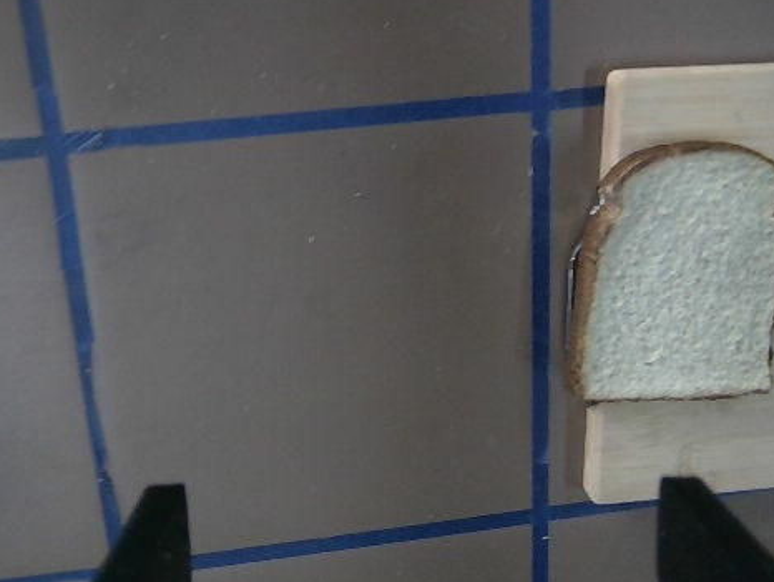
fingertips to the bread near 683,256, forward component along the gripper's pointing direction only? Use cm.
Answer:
22.5cm
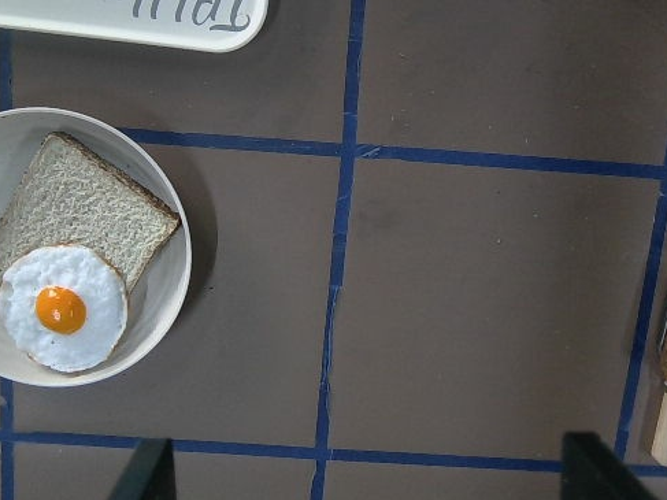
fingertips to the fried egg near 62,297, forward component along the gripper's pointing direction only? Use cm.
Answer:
28.0cm
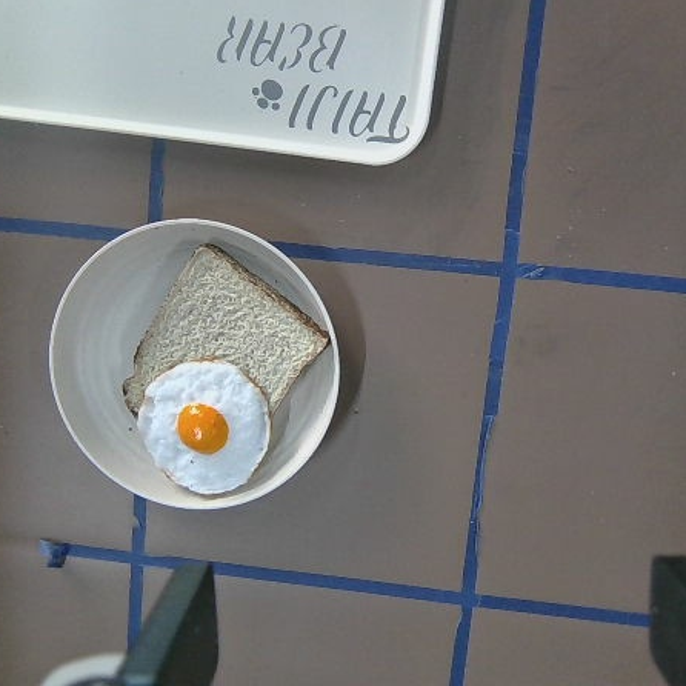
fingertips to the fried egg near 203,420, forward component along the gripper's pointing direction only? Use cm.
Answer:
31.5cm
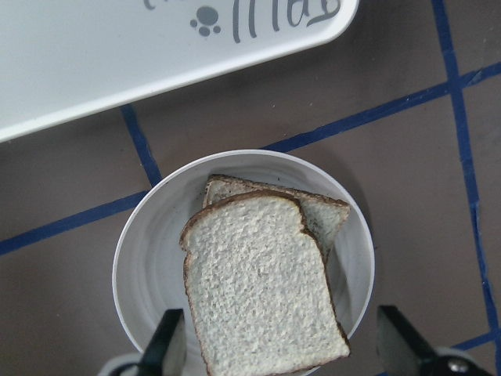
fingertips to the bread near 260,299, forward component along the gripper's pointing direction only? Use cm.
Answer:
9.5cm
